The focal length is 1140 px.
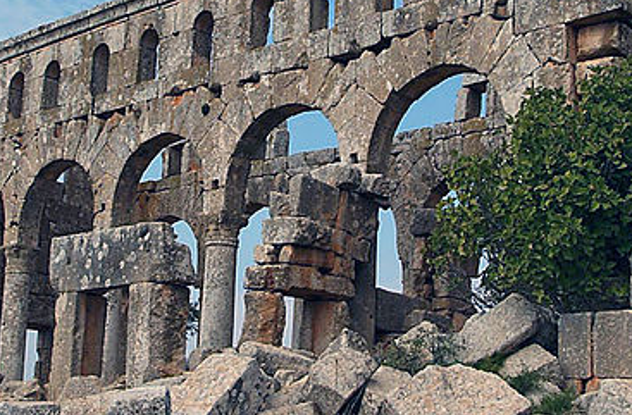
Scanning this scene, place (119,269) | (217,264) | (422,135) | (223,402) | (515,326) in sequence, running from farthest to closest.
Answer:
1. (422,135)
2. (217,264)
3. (119,269)
4. (515,326)
5. (223,402)

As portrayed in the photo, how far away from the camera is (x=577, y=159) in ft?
35.3

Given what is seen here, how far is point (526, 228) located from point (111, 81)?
11.3 metres

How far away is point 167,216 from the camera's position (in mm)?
24309

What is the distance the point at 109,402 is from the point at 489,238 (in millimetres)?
5280

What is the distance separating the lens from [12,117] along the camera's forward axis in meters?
22.4

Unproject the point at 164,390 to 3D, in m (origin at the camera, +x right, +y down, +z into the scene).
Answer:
(-0.98, 1.19, 7.48)

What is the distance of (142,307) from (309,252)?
1942 mm

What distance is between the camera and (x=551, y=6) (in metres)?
14.0

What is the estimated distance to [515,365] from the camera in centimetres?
986

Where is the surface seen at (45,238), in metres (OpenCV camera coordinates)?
(-5.55, 0.64, 23.83)

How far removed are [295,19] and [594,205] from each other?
26.5 ft

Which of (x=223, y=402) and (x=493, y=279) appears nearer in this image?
(x=223, y=402)

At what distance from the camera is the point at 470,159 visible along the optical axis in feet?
40.3

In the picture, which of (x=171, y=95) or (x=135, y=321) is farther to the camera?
(x=171, y=95)

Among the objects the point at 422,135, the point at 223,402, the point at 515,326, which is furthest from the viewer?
the point at 422,135

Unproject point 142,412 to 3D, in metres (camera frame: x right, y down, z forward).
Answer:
(-1.08, 1.28, 7.16)

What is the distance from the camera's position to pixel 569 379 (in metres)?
9.70

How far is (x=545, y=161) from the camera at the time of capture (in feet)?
36.0

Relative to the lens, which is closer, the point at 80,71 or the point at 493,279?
the point at 493,279

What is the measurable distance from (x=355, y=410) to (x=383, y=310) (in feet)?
21.4

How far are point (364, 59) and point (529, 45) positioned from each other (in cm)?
284

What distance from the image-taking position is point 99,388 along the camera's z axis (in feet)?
37.4
